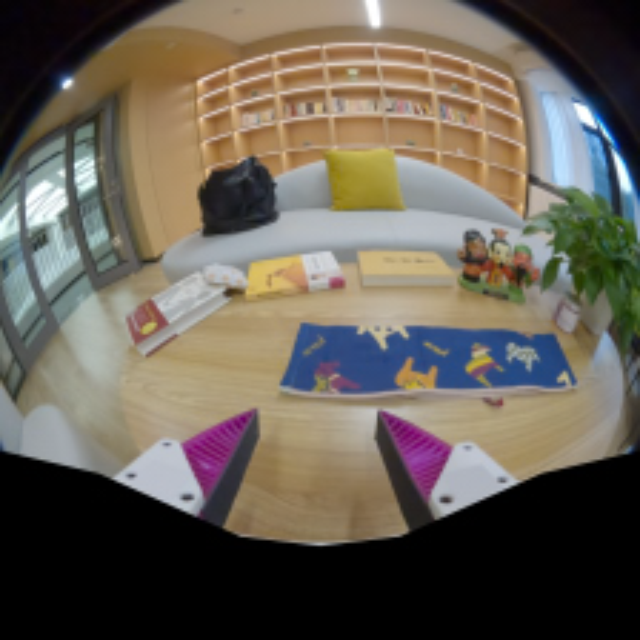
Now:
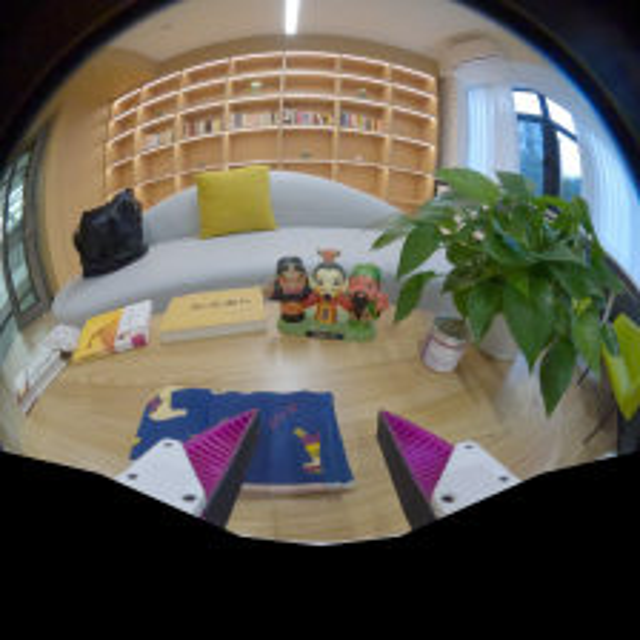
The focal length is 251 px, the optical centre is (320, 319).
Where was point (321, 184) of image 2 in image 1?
[440, 173]
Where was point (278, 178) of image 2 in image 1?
[403, 163]
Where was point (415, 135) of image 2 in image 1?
[506, 133]
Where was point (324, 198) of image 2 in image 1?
[444, 186]
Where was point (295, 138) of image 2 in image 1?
[399, 126]
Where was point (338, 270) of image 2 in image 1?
[507, 245]
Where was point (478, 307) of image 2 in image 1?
[589, 285]
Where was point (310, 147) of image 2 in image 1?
[413, 135]
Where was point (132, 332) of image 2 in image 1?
[327, 275]
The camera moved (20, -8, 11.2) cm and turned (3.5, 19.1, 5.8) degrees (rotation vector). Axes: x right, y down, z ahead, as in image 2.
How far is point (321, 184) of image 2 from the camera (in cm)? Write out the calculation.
Same point in image 1: (440, 173)
Lens distortion: too large to triangulate
Depth by eye: about 127.5 cm
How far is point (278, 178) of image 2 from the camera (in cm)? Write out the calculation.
Same point in image 1: (403, 163)
Lens distortion: too large to triangulate
Depth by eye: about 122.1 cm
